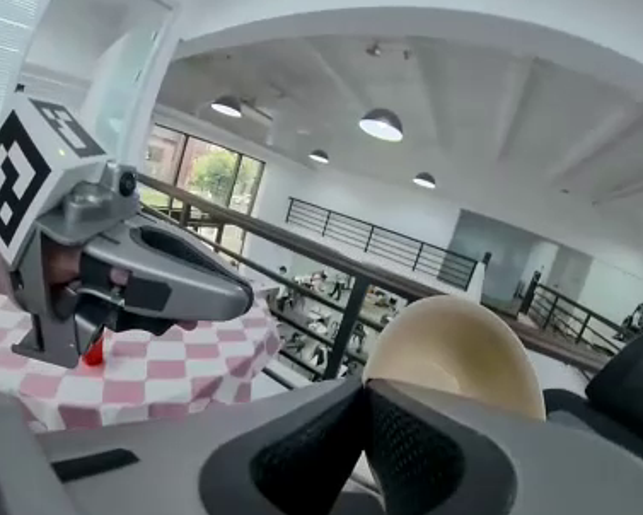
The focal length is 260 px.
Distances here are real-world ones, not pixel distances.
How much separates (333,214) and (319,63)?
4.583 metres

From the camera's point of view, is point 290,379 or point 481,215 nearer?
point 290,379

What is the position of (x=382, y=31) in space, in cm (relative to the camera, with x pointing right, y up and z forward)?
(28.0, 120.2, 109.1)

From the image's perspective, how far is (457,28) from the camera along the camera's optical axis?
850 millimetres

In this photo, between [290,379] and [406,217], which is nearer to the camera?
[290,379]

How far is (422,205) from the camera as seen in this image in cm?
693.2

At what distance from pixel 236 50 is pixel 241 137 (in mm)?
2145

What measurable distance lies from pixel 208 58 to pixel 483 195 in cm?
713.3

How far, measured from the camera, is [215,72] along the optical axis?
4.704m

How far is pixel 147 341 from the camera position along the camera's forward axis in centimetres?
61.7

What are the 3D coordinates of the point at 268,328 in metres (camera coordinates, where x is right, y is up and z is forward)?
(-0.182, -0.238, 0.870)

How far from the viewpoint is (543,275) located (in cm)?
567.5

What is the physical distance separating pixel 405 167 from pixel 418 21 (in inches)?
250.49

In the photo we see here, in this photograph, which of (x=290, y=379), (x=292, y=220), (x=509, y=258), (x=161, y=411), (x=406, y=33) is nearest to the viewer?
(x=161, y=411)

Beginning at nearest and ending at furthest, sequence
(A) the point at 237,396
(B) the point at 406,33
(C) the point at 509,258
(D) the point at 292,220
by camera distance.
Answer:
1. (A) the point at 237,396
2. (B) the point at 406,33
3. (C) the point at 509,258
4. (D) the point at 292,220

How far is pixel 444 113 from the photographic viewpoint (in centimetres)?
444.1

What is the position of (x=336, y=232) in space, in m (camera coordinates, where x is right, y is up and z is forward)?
(0.471, 0.782, 8.157)

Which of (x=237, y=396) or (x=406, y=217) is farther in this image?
(x=406, y=217)

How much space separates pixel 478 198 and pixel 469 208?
0.364 m

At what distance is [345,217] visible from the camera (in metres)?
7.945

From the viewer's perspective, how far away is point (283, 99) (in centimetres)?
573.9

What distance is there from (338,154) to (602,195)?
24.346ft

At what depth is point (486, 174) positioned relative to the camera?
18.985 ft
